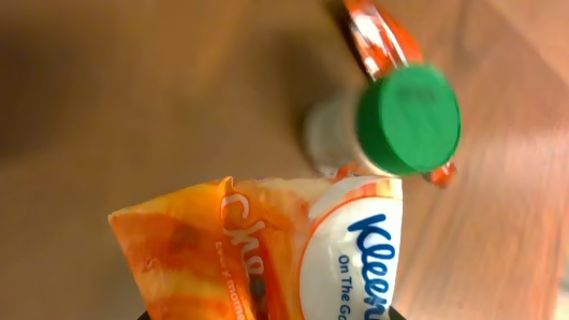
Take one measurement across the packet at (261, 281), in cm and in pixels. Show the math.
Real span: about 5.1 cm
Edge pixels: (136, 281), (394, 281)
Span in the image = 394 - 136 = 258 px
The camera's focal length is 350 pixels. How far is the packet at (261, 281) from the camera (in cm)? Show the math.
Depth = focal length * real span / span in the image = 350 * 5.1 / 258 = 6.9 cm
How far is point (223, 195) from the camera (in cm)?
7.3
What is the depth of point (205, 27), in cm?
24.9
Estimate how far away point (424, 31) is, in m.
0.337
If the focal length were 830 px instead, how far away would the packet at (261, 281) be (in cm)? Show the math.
Depth = focal length * real span / span in the image = 830 * 5.1 / 258 = 16.4 cm
